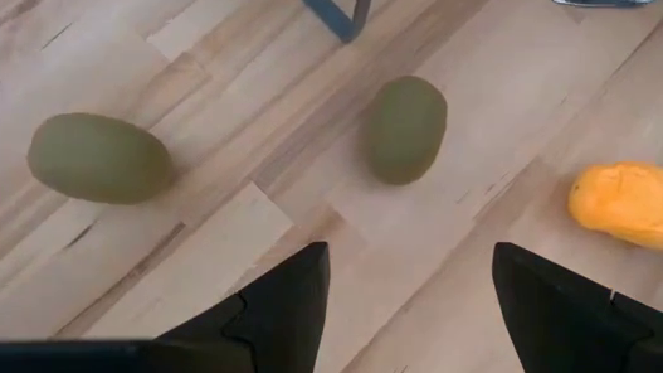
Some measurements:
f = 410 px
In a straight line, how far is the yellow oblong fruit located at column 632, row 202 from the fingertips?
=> 220mm
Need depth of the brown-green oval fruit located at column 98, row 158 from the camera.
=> 223mm
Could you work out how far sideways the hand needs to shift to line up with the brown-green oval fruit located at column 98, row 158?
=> left: 164mm
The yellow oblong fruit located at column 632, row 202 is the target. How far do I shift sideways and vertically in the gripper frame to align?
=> right: 156mm, down: 40mm
